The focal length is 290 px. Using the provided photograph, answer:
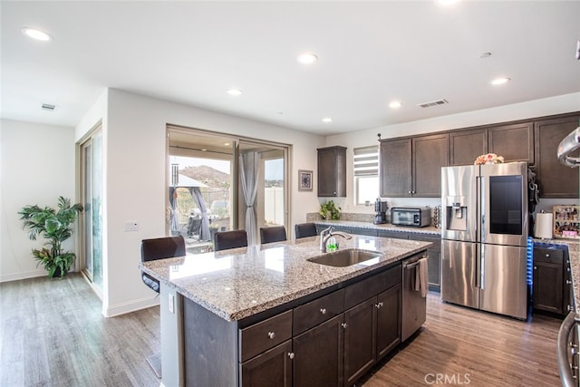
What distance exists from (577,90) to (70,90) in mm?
6069

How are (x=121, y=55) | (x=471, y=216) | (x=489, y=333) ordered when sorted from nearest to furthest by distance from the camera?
(x=121, y=55) → (x=489, y=333) → (x=471, y=216)

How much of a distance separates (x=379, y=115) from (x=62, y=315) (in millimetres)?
5098

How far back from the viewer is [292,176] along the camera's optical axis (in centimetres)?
565

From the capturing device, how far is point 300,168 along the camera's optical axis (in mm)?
5820

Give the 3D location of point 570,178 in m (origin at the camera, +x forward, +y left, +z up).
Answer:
(3.46, -3.32, 0.17)

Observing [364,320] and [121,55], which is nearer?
[364,320]

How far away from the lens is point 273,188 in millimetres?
5586

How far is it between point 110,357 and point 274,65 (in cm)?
307

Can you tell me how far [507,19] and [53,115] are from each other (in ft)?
19.4

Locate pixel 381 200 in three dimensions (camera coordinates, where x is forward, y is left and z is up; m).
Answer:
(5.38, -1.67, -0.13)

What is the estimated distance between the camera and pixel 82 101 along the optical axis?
12.9 feet

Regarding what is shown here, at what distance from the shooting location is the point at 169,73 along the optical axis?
301 cm

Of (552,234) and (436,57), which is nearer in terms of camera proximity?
(436,57)

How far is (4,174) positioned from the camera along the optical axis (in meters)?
4.90

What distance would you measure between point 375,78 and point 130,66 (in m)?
2.49

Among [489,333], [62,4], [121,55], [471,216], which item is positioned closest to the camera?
[62,4]

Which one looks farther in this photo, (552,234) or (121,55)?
(552,234)

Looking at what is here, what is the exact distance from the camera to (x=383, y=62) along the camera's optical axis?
2.78 metres

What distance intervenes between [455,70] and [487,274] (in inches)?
96.0

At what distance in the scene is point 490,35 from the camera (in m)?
2.29

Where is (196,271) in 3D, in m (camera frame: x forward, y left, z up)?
(2.02, 0.65, -0.54)

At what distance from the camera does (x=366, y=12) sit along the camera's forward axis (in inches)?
78.8
